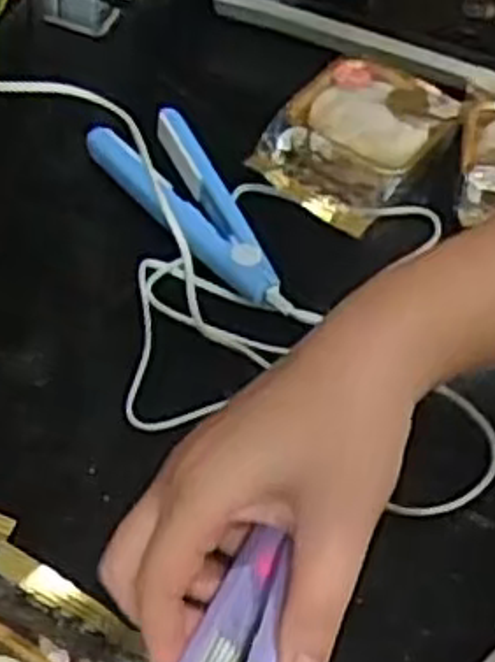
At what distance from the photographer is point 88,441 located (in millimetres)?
850

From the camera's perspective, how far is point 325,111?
2.246ft

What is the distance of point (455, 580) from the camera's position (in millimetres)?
514

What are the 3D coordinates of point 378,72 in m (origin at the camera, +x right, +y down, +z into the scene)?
(0.084, -0.166, 0.716)

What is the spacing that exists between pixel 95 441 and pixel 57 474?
0.140 ft

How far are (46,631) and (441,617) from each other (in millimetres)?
189

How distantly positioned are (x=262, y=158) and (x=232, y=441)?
0.357m

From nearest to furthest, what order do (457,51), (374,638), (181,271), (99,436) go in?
(374,638), (181,271), (457,51), (99,436)

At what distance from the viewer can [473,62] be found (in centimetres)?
74.2

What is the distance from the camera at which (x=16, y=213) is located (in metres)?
0.722

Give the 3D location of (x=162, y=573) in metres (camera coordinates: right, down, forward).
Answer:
(-0.029, 0.082, 0.349)

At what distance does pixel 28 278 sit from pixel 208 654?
45.6 centimetres

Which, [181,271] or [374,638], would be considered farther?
[181,271]

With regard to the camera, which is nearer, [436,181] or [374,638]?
[374,638]

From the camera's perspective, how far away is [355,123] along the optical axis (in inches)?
26.86

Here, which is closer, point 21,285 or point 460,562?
point 460,562

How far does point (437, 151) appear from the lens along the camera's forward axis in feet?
2.230

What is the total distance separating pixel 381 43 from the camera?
74.8 cm

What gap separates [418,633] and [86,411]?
1.355 feet

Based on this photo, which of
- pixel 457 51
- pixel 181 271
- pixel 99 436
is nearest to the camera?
pixel 181 271

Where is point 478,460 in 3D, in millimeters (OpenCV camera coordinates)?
(108, 61, 498)

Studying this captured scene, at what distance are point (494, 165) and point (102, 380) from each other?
33.8 centimetres

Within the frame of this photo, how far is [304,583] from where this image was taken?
1.122 feet
